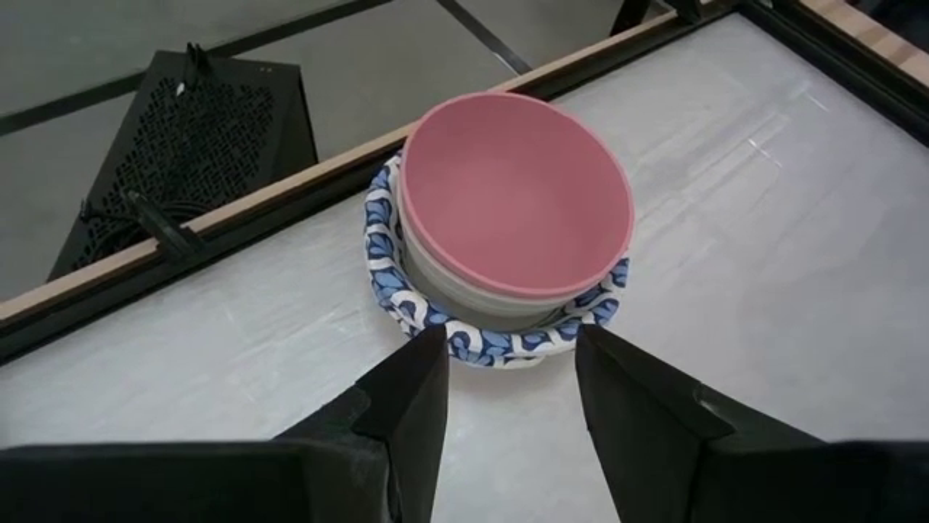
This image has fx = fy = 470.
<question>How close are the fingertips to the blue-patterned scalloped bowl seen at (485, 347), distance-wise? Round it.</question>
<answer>7in.</answer>
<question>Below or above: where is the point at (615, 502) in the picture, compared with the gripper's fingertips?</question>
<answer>Below.</answer>
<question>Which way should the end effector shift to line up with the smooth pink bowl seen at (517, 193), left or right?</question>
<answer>Right.</answer>
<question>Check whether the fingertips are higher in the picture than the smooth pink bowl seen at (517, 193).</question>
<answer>No.</answer>
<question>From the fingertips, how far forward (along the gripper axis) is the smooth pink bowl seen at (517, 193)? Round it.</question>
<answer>9in.</answer>
